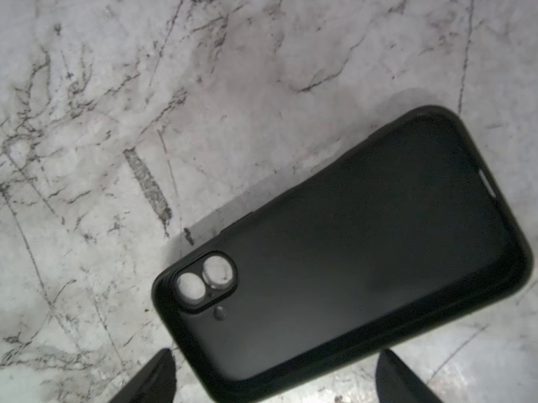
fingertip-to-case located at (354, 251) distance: 5.3 cm.
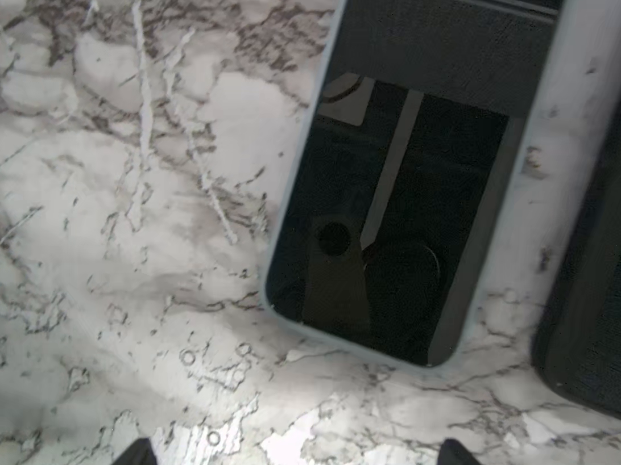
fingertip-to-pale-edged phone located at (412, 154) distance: 9.7 cm.
